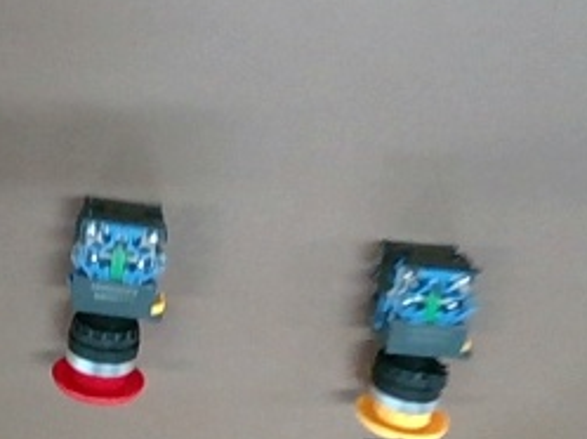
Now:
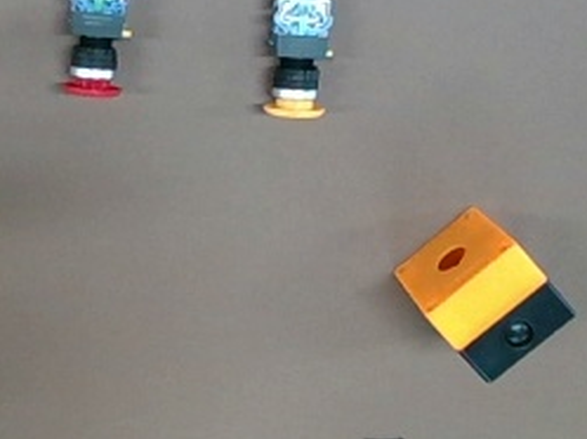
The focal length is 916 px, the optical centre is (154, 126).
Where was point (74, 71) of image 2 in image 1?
[71, 356]
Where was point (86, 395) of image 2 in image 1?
out of view
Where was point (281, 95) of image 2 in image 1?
[385, 403]
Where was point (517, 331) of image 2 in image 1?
out of view
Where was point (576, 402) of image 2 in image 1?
out of view
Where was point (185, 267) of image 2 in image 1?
out of view
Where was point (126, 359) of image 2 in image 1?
out of view
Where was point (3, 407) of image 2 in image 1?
out of view
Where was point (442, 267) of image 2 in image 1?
out of view
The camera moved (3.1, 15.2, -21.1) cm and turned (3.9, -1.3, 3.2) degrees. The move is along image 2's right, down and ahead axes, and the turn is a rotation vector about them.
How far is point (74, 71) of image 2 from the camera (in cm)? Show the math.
Match in image 1: (71, 356)
Lens distortion: small
With the camera's turn undone = (71, 356) rotated by (-3.9, 1.3, -3.2) degrees = (105, 427)
Shift in y = 427 - 71 = 356 px
Pixels from centre = 427 - 126 = 301 px
Depth = (focal length · move down - pixels from centre · move ahead) / shift = (916 · 15.2 - 301 · (-21.1)) / 356 = (13923.2 - (-6351.1)) / 356 = 20274.3 / 356 = 57.0 cm
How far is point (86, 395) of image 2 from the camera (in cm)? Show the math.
Match in image 1: out of view, so can't triangulate
Depth ≈ 65.0 cm
